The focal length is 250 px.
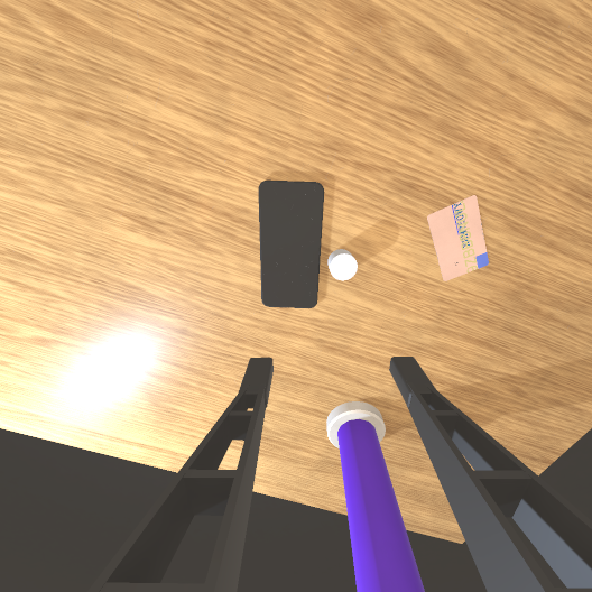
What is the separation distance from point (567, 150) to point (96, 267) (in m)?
0.55

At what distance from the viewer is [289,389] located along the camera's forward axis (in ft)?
1.25

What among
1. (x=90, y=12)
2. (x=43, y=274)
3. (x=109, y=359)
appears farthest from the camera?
(x=109, y=359)

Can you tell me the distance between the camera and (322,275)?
1.028 feet

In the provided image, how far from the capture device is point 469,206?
27.7cm

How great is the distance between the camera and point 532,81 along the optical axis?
0.24 m

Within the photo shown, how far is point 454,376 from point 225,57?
0.47 m

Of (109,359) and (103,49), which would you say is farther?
(109,359)

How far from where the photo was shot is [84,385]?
0.39m

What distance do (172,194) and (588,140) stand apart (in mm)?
437

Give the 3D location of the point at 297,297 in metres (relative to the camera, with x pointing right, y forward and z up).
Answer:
(0.003, 0.316, -0.003)

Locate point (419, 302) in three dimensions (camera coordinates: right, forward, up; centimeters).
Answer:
(16.1, 32.0, -0.9)

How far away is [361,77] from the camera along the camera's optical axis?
24.3 centimetres

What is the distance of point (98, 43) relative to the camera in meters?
0.24

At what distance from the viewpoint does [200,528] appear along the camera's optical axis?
1815 mm

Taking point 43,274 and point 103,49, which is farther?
point 43,274

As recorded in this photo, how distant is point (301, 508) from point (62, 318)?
199.1cm
